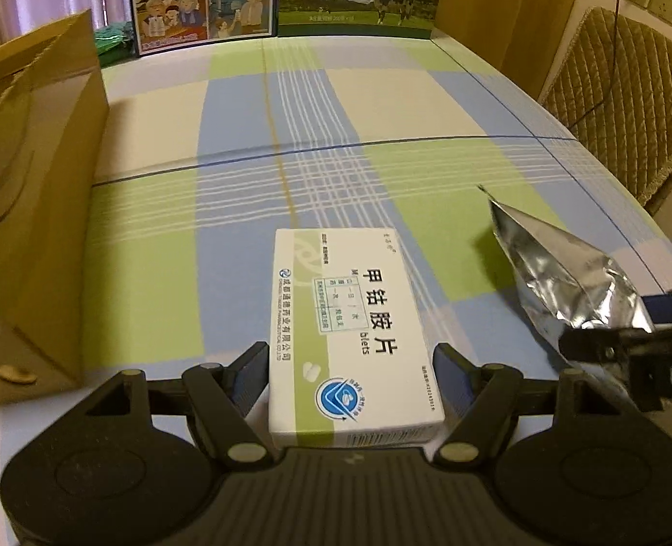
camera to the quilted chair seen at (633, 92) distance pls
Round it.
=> 0.52 meters
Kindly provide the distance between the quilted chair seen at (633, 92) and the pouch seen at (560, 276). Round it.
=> 0.76 meters
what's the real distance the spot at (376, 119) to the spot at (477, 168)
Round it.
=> 0.11 meters
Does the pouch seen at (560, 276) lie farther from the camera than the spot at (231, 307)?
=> no
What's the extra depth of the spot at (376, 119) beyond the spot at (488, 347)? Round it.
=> 0.14 meters
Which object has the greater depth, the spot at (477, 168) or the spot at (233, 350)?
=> the spot at (477, 168)
